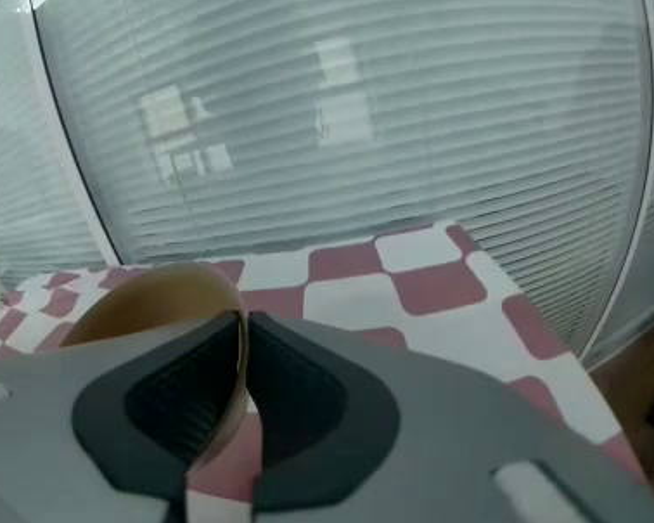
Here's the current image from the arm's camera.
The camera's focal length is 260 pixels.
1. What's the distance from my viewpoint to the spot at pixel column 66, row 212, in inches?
approx. 13.0 inches
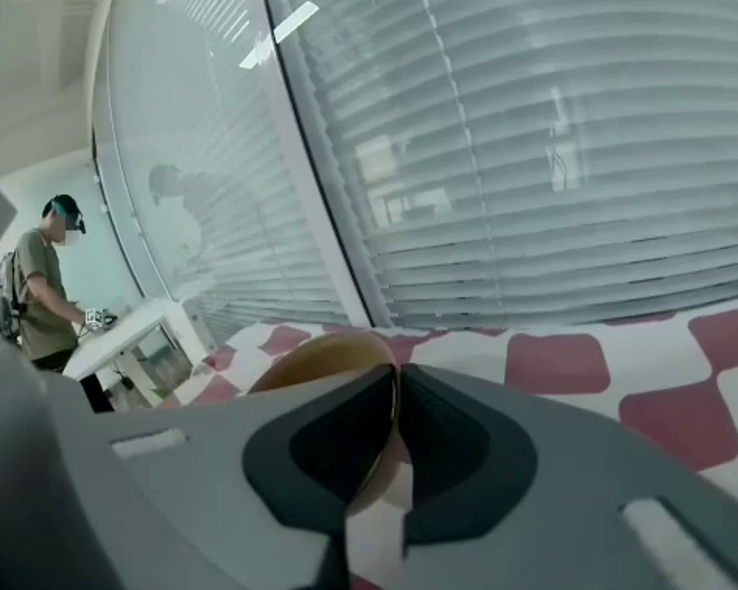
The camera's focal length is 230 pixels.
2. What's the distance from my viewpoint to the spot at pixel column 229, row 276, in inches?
approx. 19.5 inches
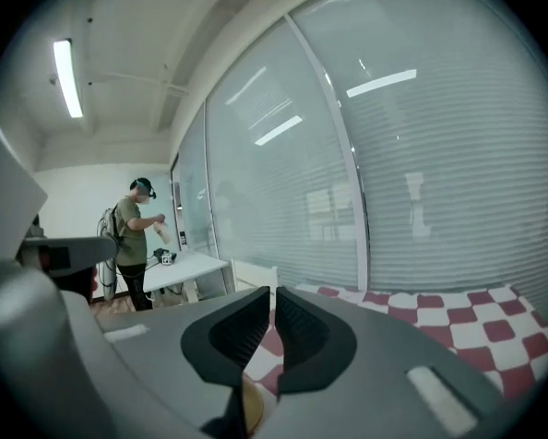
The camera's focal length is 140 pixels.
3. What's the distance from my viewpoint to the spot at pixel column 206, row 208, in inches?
approx. 46.7 inches
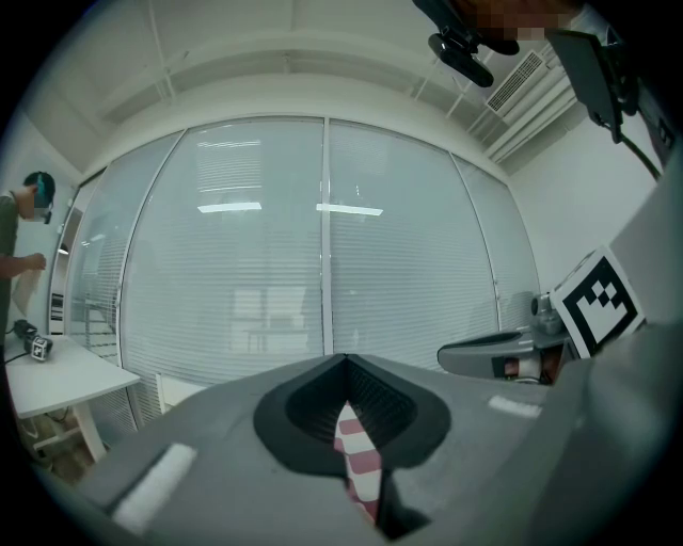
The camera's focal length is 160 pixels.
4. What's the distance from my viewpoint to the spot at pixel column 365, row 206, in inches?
approx. 29.0 inches
